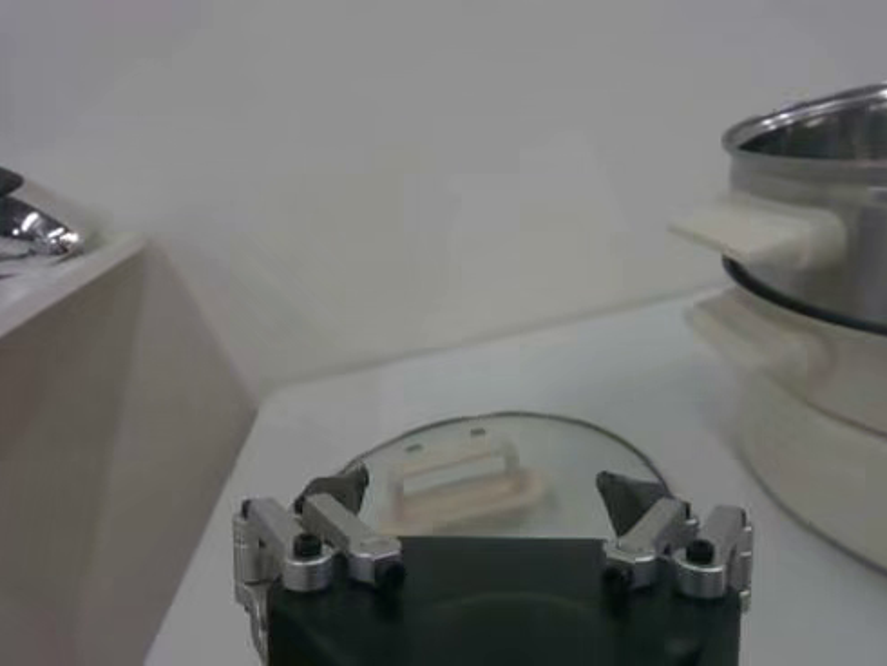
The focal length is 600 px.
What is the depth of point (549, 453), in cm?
46.7
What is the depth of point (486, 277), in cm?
65.7
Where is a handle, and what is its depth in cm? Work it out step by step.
Location: (764, 232)
Edges: (686, 218), (843, 247)
Size in the image = √((843 − 686)² + (247 − 218)²) = 160 px
Physical size ≈ 7.4 cm
Distance = focal length × physical size / size in the image = 600 × 7.4 / 160 = 27.8 cm
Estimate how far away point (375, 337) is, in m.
0.674
